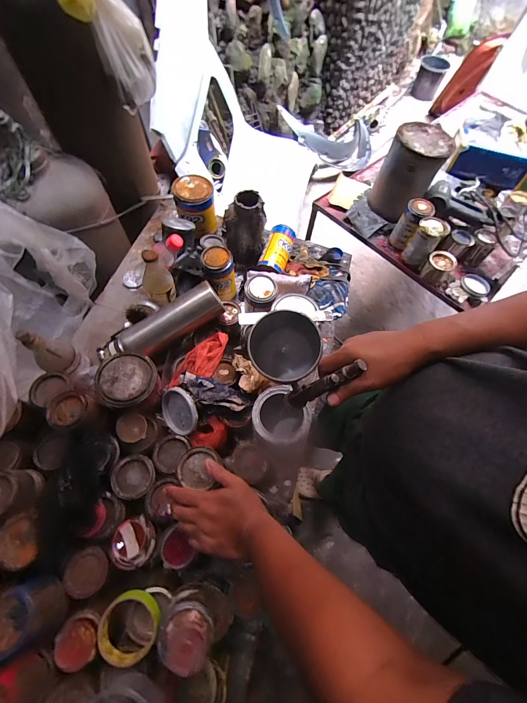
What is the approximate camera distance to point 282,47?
1936mm

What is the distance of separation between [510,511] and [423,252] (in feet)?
2.646

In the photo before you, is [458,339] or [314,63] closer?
[458,339]

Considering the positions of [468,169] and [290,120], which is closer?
[468,169]

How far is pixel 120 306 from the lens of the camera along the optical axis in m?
0.736

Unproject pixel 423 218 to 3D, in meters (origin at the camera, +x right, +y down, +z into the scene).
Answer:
(0.436, -0.363, 0.795)

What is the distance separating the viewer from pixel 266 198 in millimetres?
2149

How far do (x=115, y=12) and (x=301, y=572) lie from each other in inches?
41.20

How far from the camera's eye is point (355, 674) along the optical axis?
0.185 metres

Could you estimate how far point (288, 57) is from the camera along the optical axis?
1972 mm

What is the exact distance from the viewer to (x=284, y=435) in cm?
61.3

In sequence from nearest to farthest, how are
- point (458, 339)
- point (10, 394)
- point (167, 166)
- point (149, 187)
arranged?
point (458, 339) < point (10, 394) < point (149, 187) < point (167, 166)

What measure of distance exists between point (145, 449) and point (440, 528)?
486 mm

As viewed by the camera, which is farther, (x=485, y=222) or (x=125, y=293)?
(x=485, y=222)

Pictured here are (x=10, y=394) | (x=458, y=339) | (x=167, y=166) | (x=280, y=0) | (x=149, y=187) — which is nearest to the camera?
(x=458, y=339)

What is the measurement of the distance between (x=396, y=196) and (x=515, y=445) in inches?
35.45

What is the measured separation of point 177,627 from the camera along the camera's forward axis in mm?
391

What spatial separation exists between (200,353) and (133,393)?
0.489 feet

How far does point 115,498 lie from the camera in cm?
51.3

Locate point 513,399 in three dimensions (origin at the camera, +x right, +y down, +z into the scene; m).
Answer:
(0.193, 0.037, 0.225)

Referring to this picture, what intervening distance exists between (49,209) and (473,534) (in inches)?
37.74

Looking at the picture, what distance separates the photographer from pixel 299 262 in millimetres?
792

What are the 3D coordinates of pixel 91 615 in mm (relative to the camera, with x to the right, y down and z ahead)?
(-262, 402, 445)
